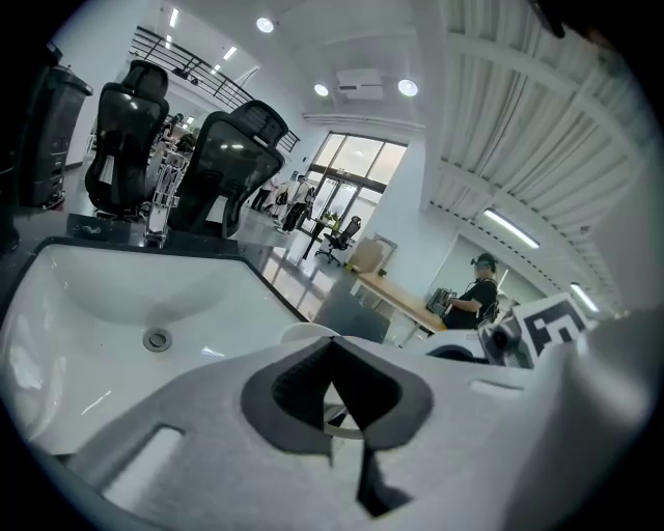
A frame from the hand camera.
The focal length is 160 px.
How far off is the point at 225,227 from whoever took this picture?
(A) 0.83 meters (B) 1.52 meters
(A) 0.83 meters
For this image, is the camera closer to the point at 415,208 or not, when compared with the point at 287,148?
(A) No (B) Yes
(B) Yes
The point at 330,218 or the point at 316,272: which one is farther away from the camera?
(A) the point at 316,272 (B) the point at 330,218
(B) the point at 330,218
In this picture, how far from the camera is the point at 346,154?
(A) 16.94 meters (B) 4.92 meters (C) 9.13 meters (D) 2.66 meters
(B) 4.92 meters
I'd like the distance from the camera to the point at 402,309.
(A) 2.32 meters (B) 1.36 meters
(B) 1.36 meters
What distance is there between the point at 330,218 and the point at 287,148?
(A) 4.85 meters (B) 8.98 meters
(A) 4.85 meters
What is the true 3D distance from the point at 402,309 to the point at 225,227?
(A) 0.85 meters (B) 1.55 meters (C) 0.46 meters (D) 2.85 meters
(B) 1.55 meters
